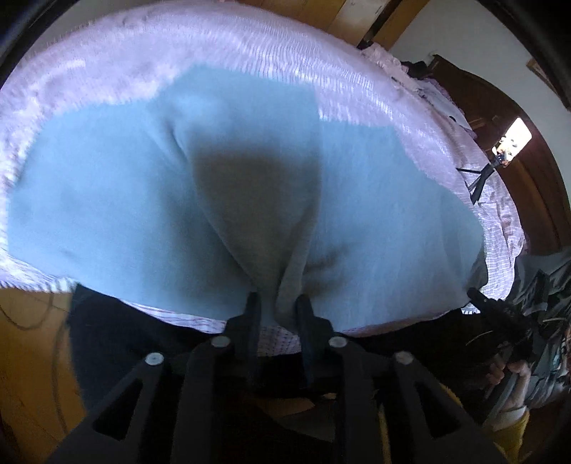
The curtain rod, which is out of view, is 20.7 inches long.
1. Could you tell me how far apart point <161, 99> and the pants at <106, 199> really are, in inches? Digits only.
3.9
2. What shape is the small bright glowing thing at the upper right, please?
Roughly rectangular
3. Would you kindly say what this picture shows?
It shows a light blue garment laid out on a pale patterned cover, with dark gripper jaws in front of it.
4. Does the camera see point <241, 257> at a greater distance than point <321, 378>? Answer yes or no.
Yes
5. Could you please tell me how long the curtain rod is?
The curtain rod is 20.7 inches long.
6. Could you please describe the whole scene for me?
A light blue piece of fabric, which looks like a pair of pants, is spread out on a pale patterned cover that seems to be on a bed. Dark gripper jaws reach in from the bottom of the view, and another dark device is at the right near a person's hand. A wooden floor shows at the lower left, and a small lit screen or lamp is at the upper right.
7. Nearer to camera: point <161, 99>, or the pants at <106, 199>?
pants at <106, 199>
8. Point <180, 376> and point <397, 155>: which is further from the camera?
point <397, 155>
